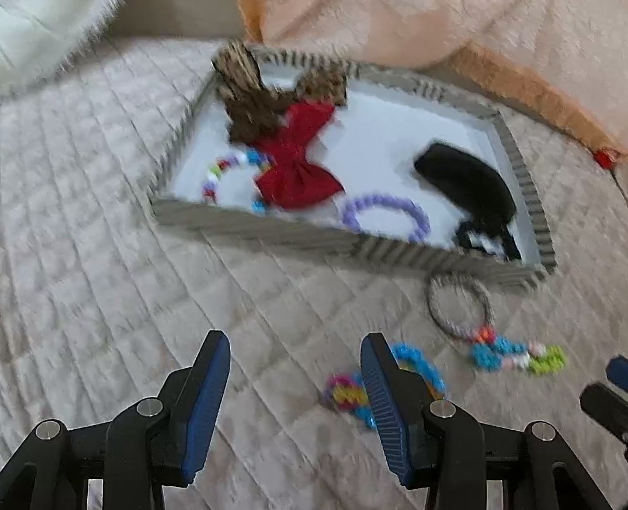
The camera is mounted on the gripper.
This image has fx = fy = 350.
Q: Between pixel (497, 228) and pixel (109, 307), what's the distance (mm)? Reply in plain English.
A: Taking depth into account, pixel (497, 228) and pixel (109, 307) are 319 mm apart.
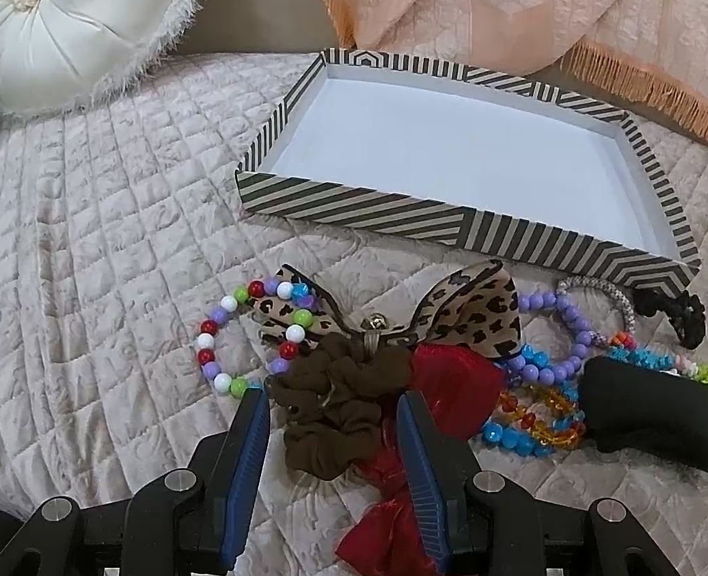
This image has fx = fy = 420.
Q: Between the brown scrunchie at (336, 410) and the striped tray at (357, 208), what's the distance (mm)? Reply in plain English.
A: Taking depth into account, the brown scrunchie at (336, 410) and the striped tray at (357, 208) are 129 mm apart.
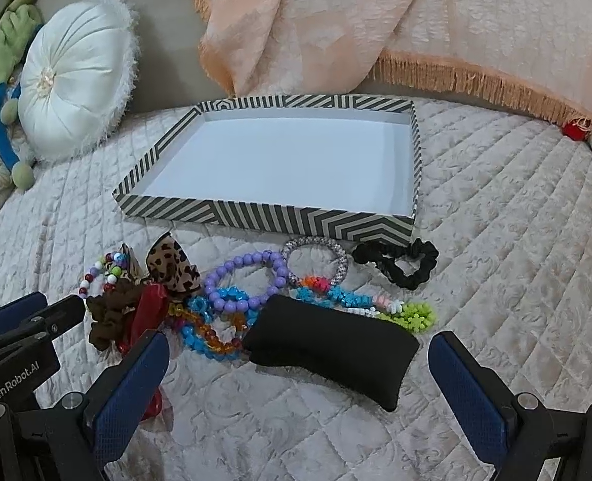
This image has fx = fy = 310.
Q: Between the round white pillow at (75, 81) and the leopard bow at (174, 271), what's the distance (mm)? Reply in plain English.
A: Taking depth into account, the round white pillow at (75, 81) and the leopard bow at (174, 271) are 508 mm apart.
